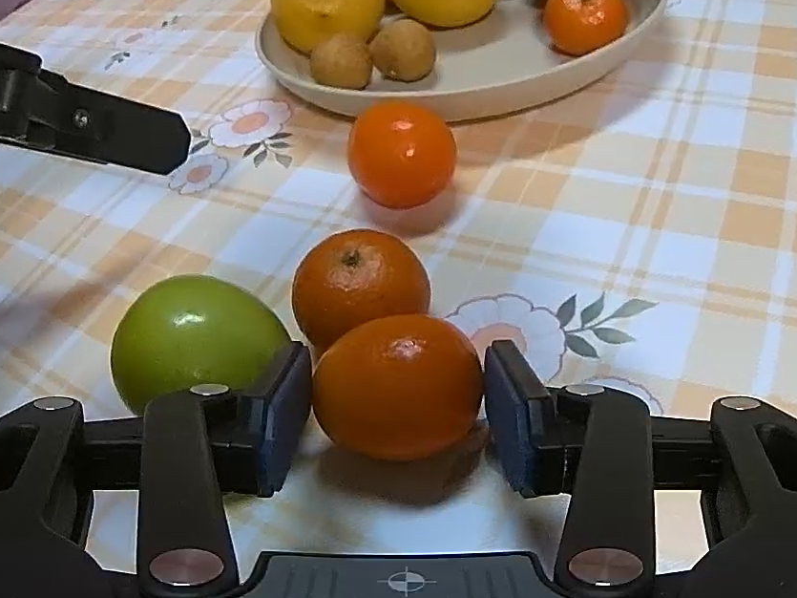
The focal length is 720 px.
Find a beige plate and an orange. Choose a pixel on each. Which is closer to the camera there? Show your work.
Beige plate: pixel (580, 75), depth: about 25.9 cm
Orange: pixel (400, 155), depth: about 23.3 cm
Depths: 23.3 < 25.9
Closer to the camera: orange
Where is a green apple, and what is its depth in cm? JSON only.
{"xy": [198, 346], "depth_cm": 16.3}
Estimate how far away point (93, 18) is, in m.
0.50
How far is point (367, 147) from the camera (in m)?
0.24
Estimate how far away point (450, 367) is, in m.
0.13
